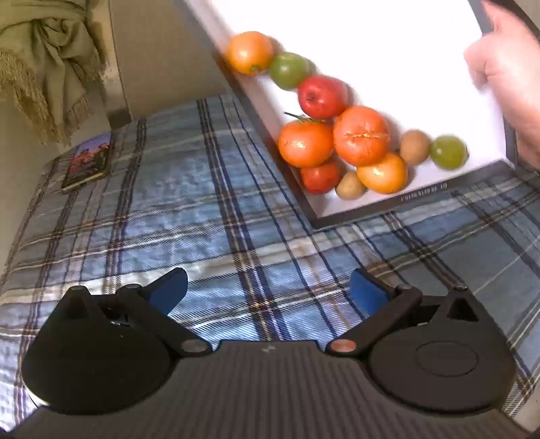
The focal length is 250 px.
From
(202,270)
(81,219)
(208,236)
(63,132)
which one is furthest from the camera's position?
(63,132)

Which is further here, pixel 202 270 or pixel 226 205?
pixel 226 205

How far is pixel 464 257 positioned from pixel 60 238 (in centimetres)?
36.8

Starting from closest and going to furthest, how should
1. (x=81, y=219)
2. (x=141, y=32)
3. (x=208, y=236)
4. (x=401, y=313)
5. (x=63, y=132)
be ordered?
(x=401, y=313) → (x=208, y=236) → (x=81, y=219) → (x=63, y=132) → (x=141, y=32)

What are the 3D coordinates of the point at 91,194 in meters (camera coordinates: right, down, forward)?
(-0.210, -0.021, 0.244)

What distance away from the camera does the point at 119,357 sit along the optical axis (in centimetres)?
4.8

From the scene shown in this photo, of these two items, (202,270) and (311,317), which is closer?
(311,317)

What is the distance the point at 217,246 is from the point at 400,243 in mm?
140

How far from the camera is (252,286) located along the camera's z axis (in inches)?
6.16

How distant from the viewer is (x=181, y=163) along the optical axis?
0.917 feet

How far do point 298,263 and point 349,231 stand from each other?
50mm

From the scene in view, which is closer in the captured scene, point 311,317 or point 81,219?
point 311,317

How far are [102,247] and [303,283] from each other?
0.558 feet

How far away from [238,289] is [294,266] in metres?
0.041

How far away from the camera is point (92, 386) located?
0.118 feet

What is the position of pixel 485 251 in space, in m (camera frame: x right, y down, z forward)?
(0.182, 0.033, 0.153)

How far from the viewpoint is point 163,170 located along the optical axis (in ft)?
0.889

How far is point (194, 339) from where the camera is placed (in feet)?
0.211

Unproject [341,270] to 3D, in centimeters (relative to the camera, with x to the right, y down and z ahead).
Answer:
(4.8, 3.9, 16.2)

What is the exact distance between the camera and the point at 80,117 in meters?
0.348

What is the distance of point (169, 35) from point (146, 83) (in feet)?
0.364

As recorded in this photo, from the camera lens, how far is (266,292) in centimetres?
15.3

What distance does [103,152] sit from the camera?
12.44 inches
